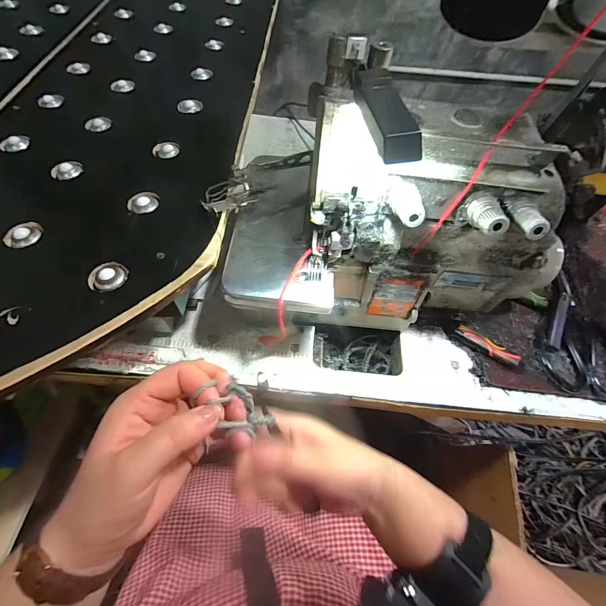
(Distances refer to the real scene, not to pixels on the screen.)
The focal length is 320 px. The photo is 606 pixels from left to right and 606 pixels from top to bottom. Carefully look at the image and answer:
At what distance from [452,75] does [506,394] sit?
5.880 feet

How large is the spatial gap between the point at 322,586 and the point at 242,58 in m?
0.760

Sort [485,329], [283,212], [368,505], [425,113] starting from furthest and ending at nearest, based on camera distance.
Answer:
[485,329] > [283,212] > [425,113] > [368,505]

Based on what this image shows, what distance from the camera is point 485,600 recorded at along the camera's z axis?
0.214 m

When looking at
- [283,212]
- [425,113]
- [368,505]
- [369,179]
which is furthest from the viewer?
[283,212]

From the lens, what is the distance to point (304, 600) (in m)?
0.340

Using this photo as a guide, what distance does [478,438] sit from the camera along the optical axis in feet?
2.754

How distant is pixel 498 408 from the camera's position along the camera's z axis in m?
0.376

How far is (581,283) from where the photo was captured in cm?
47.2

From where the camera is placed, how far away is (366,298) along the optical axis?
0.359 meters

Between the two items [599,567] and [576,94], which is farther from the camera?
[599,567]

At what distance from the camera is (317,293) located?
1.070ft

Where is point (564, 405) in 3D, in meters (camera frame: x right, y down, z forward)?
(0.313, 0.123, 0.383)

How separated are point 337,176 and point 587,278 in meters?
0.452

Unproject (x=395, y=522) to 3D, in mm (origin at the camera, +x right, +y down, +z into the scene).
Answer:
(68, 161, 234)

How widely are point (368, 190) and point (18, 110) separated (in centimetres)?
50.4

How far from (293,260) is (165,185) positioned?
0.177 meters

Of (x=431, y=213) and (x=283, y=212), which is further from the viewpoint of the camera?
(x=283, y=212)

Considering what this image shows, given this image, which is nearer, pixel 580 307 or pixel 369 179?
pixel 369 179

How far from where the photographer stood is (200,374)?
0.210 m

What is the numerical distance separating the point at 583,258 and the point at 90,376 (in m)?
0.709

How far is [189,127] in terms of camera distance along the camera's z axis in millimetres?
433

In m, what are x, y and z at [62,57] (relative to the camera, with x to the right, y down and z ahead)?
(-0.384, -0.393, 0.511)
